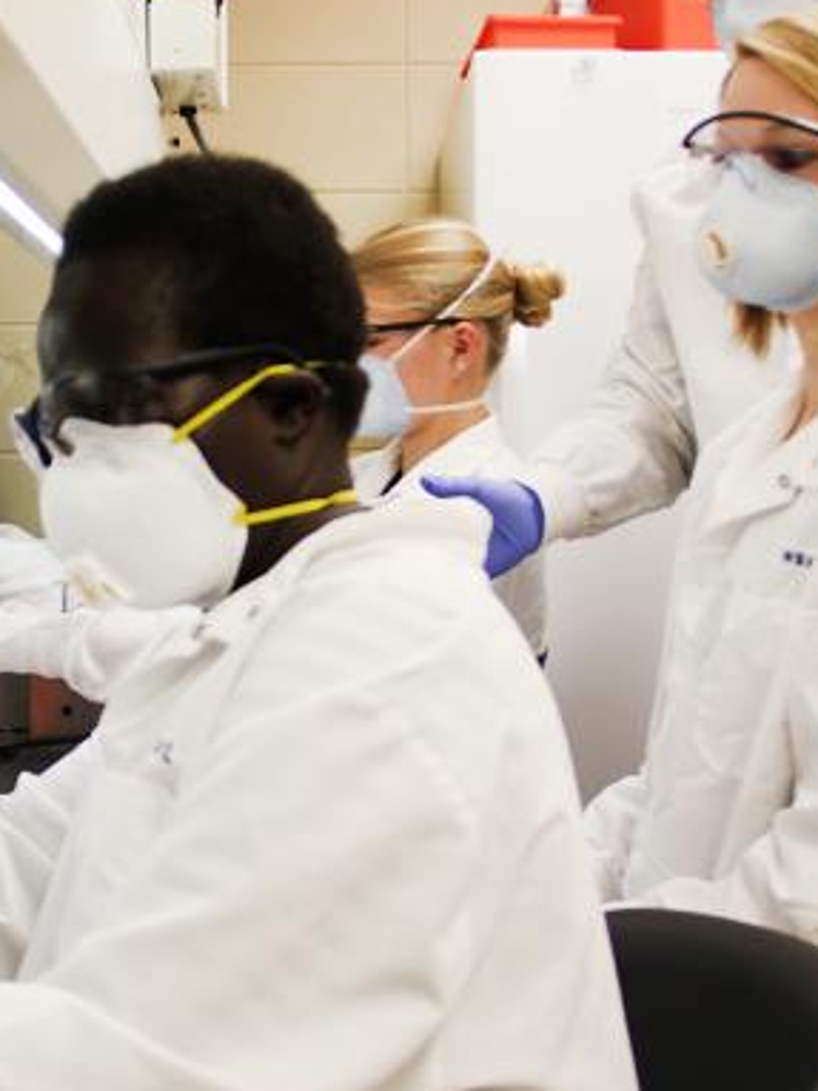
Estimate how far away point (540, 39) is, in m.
2.578
